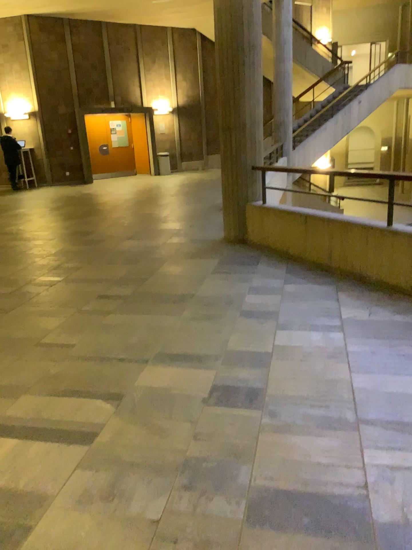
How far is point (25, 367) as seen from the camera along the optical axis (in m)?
2.90

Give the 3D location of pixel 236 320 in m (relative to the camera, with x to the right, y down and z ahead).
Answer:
(0.23, 0.38, 3.44)

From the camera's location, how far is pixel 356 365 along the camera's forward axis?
2.67 m

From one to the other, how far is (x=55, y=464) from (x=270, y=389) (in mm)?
1141

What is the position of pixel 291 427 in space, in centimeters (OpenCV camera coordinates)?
(41, 75, 215)

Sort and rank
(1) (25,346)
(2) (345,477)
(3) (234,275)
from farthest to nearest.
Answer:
(3) (234,275) → (1) (25,346) → (2) (345,477)

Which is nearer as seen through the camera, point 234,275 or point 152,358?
point 152,358

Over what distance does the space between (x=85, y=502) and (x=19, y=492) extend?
30 centimetres

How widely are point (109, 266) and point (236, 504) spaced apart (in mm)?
3499

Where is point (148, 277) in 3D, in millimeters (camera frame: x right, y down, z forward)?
(-563, 81, 4508)

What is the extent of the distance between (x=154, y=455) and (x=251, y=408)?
565 millimetres

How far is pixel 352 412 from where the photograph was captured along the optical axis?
7.32ft

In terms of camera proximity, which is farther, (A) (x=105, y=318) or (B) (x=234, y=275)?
(B) (x=234, y=275)

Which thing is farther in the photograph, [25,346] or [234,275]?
[234,275]

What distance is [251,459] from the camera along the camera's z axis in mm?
1966

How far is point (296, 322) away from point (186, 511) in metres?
1.85

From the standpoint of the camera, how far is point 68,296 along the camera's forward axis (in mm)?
4109

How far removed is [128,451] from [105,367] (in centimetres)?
86

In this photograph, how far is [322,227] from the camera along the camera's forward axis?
450cm

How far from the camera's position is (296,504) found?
1.70 m

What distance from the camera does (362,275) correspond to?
4090mm

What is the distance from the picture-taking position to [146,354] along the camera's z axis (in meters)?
2.99

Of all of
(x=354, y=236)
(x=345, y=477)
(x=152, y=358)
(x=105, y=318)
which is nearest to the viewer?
(x=345, y=477)
